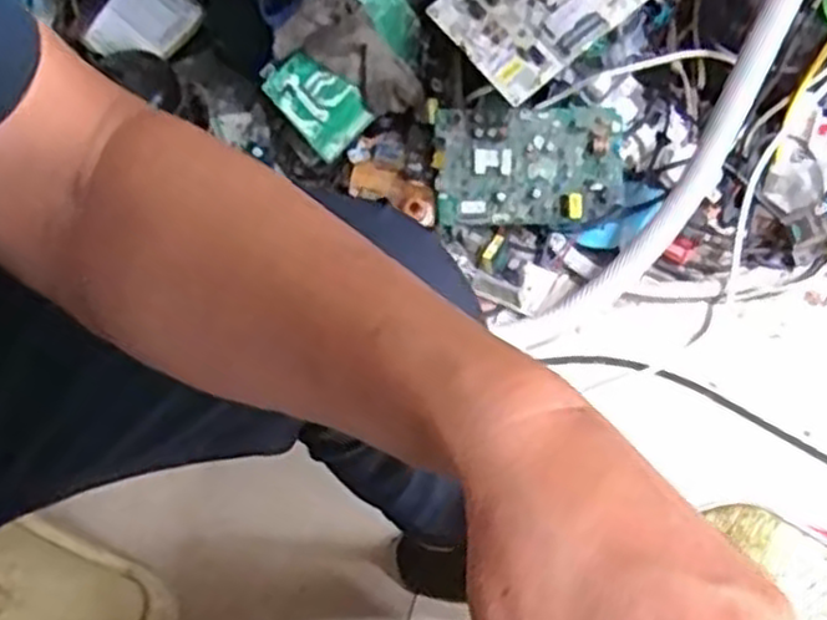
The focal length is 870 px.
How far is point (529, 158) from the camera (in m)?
0.96
